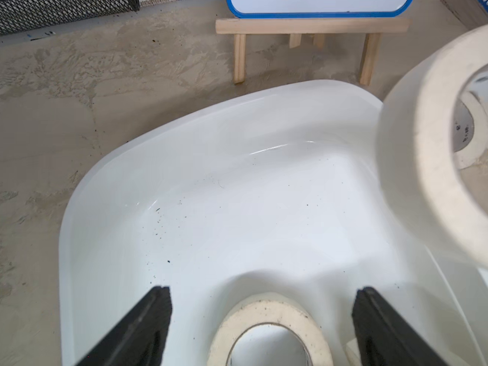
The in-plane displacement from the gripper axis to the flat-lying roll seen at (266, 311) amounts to 1 millimeter right and 139 millimeters down.
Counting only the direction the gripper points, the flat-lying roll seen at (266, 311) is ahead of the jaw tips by 86 millimeters.
